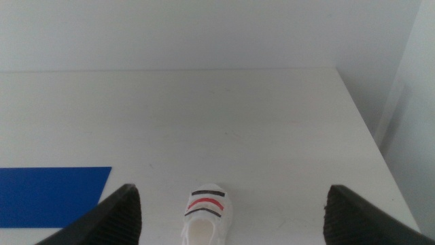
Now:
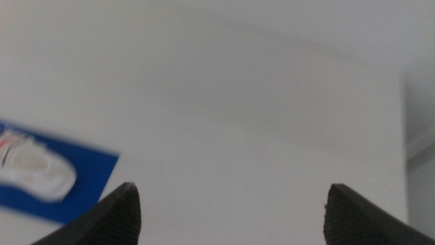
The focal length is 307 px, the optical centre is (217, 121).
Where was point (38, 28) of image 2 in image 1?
[22, 93]
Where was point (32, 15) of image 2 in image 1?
[16, 86]
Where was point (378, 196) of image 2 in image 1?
[349, 142]
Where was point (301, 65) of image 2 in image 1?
[254, 73]
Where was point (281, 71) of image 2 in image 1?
[238, 79]
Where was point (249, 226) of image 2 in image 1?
[241, 188]
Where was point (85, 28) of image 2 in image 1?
[64, 86]
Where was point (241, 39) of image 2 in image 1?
[200, 66]
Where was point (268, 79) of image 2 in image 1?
[229, 87]
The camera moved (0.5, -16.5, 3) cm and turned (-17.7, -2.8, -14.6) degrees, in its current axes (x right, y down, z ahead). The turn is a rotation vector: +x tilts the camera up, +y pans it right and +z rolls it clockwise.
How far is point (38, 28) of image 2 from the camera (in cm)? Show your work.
In image 1: (22, 93)
Lens distortion: small
Corrected for the turn = (22, 93) rotated by (17.7, 2.8, 14.6) degrees = (50, -58)
Shift in y = -58 - 28 = -86 px
Pixels from centre = -58 - 121 = -179 px
Depth = (focal length × move down - pixels from centre × move ahead) / shift = (307 × (-16.5) - (-179) × 3) / (-86) = (-5065.5 - (-537)) / (-86) = -4528.5 / (-86) = 52.7 cm
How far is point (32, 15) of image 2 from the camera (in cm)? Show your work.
In image 1: (16, 86)
Lens distortion: small
Corrected for the turn = (16, 86) rotated by (17.7, 2.8, 14.6) degrees = (44, -68)
Shift in y = -68 - 15 = -83 px
Pixels from centre = -68 - 121 = -189 px
Depth = (focal length × move down - pixels from centre × move ahead) / shift = (307 × (-16.5) - (-189) × 3) / (-83) = (-5065.5 - (-567)) / (-83) = -4498.5 / (-83) = 54.2 cm
